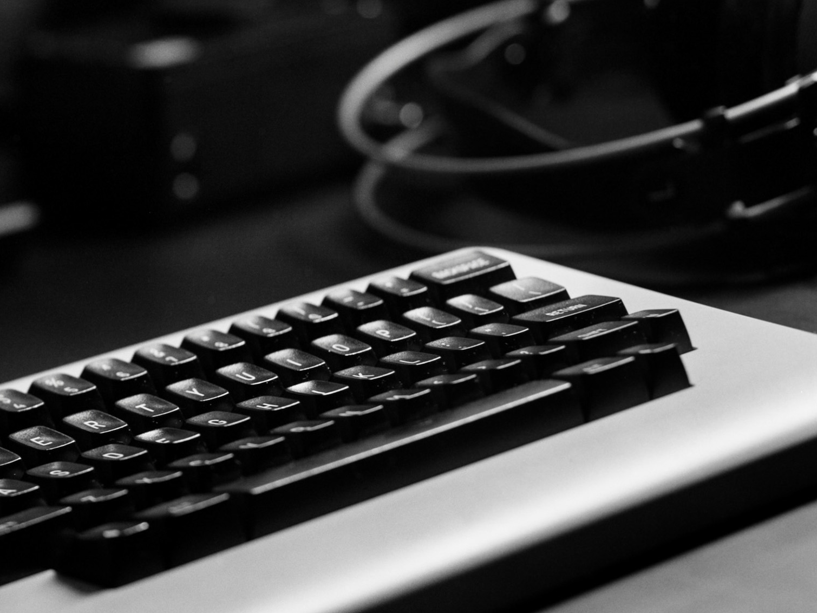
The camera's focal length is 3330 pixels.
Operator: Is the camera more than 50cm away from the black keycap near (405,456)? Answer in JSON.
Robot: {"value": true}
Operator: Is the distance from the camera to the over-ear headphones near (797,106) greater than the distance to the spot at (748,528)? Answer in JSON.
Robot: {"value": true}
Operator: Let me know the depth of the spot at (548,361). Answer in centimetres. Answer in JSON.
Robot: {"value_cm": 80.3}
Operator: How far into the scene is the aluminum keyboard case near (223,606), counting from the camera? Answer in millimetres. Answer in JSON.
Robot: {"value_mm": 701}
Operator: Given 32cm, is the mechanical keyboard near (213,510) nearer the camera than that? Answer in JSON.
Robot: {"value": false}
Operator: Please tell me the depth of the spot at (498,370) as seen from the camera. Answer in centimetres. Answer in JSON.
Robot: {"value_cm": 79.2}
